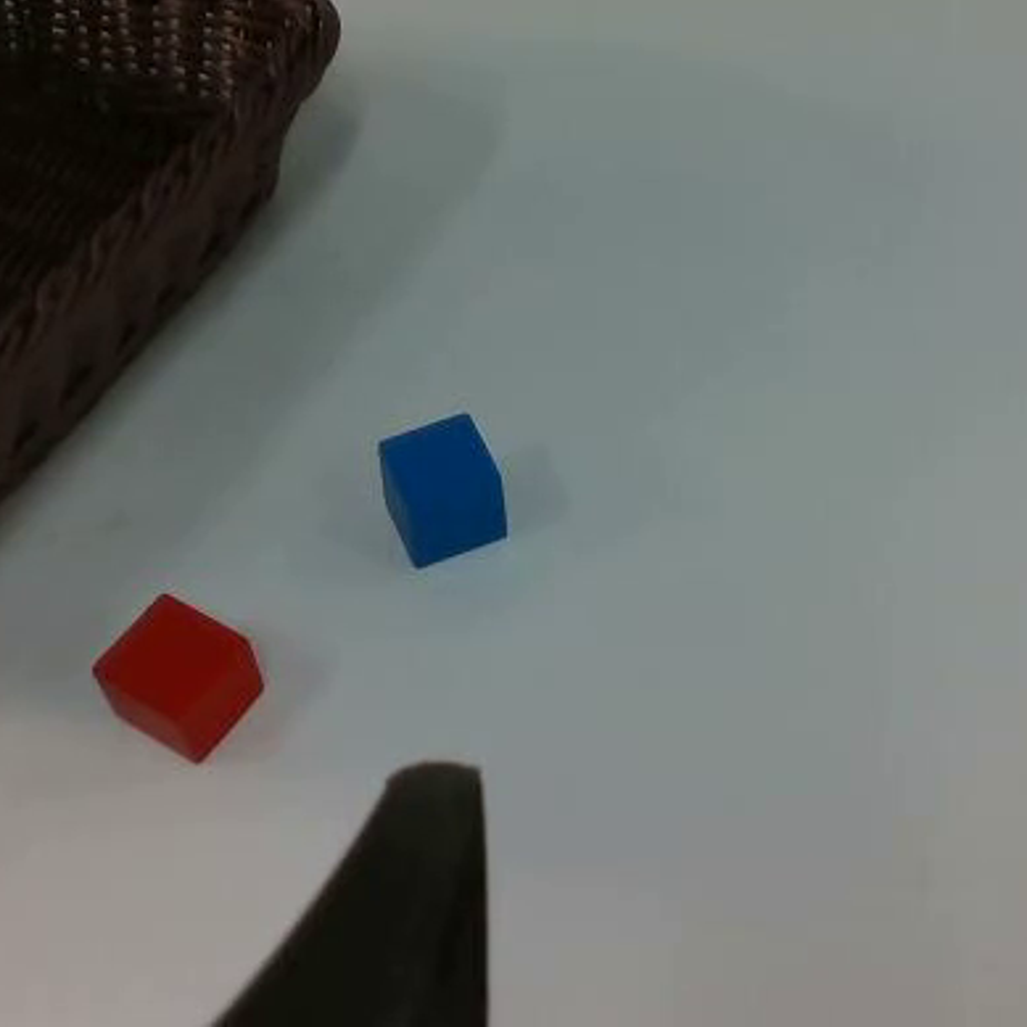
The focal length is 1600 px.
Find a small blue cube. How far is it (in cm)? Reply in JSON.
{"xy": [442, 492], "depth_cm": 45.5}
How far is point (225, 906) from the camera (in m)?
0.41
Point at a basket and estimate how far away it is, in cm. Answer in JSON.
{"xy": [162, 246], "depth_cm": 48.3}
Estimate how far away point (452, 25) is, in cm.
64.4
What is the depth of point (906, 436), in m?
0.50
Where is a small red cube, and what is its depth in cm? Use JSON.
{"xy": [180, 674], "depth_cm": 42.2}
